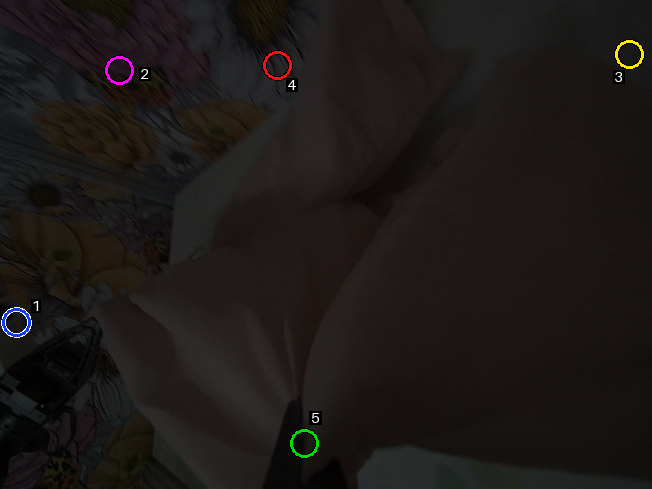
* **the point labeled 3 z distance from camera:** 9.5 inches.
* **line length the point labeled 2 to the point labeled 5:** 25.5 inches.
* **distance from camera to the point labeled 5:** 2.7 inches.
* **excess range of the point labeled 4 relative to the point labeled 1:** 7.6 inches.
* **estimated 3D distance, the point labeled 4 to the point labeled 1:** 20.4 inches.
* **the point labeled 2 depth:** 18.9 inches.
